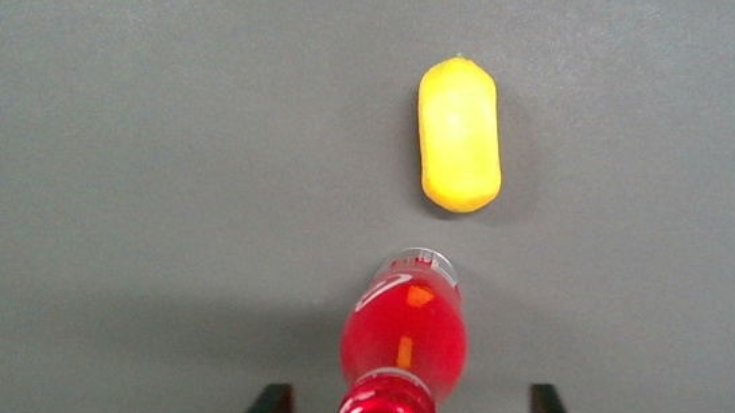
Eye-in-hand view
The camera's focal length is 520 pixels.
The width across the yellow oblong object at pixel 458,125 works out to 1.6 inches.
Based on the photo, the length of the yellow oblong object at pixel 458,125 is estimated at 3.3 inches.
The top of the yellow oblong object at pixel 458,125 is 1.7 inches above the table.
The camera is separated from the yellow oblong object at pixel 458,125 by 10.6 inches.
